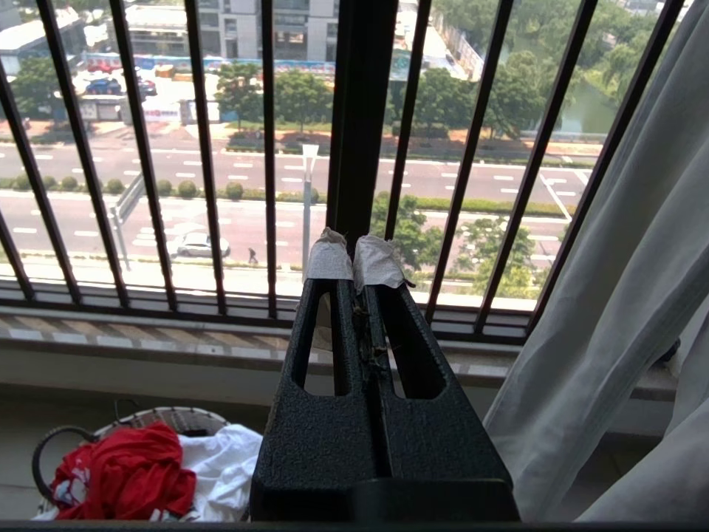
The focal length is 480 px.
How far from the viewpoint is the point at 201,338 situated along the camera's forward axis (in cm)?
115.3

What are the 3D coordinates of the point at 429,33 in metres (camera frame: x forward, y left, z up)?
(0.794, -0.120, 0.376)

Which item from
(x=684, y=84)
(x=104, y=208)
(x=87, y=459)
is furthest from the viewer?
(x=104, y=208)

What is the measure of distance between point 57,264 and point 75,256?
0.218ft

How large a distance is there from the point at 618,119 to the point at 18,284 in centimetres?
138.2

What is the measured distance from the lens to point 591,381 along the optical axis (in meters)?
0.56

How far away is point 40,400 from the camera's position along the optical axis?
1.27 metres

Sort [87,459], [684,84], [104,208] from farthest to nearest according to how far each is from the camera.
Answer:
[104,208] > [87,459] > [684,84]

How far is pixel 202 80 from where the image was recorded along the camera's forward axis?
2.779 feet

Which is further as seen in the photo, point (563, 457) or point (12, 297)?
point (12, 297)

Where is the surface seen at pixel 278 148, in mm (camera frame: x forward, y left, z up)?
(942, 151, 232)

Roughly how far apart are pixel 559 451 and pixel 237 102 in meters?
0.76

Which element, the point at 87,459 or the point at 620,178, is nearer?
the point at 620,178

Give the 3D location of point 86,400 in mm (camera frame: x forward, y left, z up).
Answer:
(1276, 747, -375)

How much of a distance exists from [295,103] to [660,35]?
0.58 meters

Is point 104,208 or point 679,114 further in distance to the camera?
point 104,208

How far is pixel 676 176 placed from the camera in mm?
488

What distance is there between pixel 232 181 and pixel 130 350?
49.5cm

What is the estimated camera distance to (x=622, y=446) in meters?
1.32

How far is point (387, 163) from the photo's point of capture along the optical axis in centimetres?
96.1

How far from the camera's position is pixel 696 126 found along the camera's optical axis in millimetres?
461

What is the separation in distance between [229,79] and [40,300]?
76.2cm

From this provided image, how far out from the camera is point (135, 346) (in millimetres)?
1121
